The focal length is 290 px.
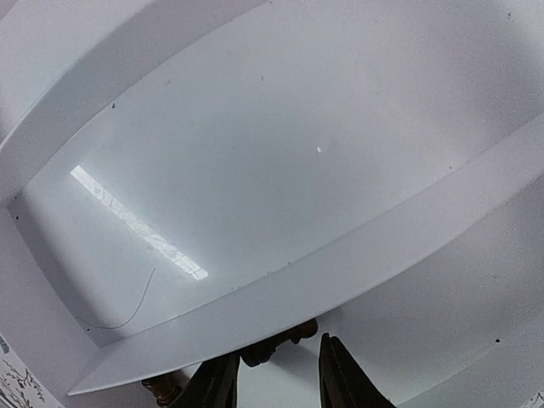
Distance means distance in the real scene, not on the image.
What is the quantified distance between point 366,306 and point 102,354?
0.376 feet

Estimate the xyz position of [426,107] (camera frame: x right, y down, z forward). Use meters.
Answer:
(0.049, -0.030, 0.081)

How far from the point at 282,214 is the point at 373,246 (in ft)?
0.097

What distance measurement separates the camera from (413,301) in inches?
3.78

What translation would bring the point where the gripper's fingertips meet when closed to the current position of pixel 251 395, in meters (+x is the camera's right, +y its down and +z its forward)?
(-0.011, 0.033, 0.015)

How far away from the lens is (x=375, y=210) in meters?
0.089

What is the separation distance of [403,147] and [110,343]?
143 millimetres

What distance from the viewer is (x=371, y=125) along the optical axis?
8.3 cm

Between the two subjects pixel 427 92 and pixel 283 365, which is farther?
pixel 283 365

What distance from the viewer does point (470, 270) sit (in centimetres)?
9.3

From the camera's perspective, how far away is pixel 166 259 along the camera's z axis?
0.095 m

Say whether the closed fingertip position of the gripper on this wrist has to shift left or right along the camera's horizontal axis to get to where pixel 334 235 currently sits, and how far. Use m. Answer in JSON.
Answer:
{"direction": "right", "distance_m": 0.018}

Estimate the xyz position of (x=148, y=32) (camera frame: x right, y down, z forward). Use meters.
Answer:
(-0.041, -0.056, 0.078)

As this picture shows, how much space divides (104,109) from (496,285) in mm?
167

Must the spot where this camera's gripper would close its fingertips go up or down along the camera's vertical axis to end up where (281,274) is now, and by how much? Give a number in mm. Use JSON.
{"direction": "up", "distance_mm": 29}

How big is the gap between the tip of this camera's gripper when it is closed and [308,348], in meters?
0.015

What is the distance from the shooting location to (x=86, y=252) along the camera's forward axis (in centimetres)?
9.6

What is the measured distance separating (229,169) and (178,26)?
50 millimetres

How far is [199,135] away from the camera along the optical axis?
0.279ft

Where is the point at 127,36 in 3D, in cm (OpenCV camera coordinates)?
(-4.9, -5.6, 7.8)

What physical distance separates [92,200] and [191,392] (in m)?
0.073

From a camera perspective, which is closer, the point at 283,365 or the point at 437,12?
the point at 437,12

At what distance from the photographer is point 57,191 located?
9.0 cm

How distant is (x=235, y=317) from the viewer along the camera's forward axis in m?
0.084
